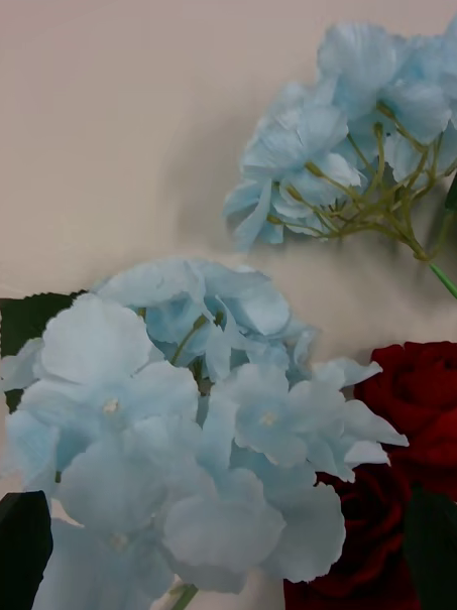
Q: So how far is point 289,256 from point 319,121?
A: 88mm
B: 53mm
C: 147mm
A: A
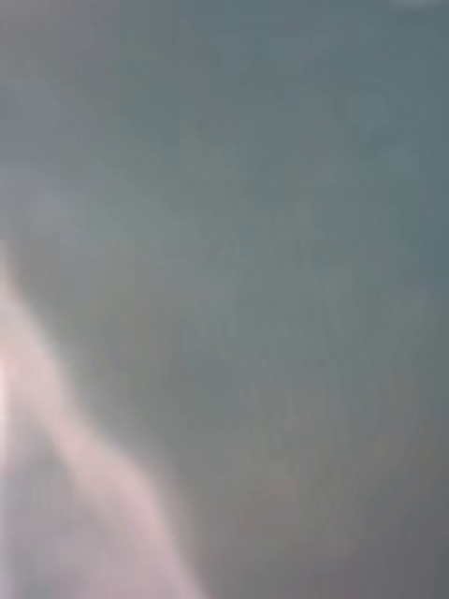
Q: So how far is point 299,539 from point 120,561?
A: 36mm
B: 141mm
C: 71mm
A: B
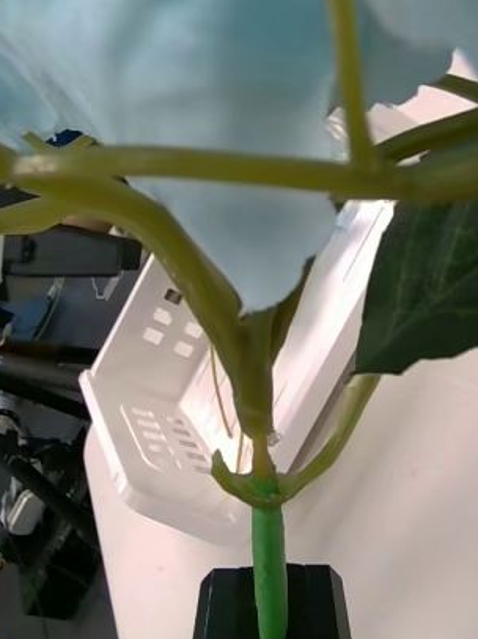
Q: So how far is point 467,561 from point 134,617?
A: 403mm
B: 854mm
A: A
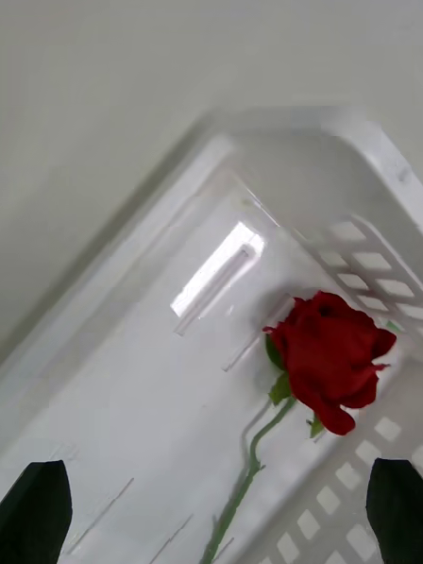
Q: So how far is point 393,252 from point 361,362?
A: 68mm
B: 121mm
A: A
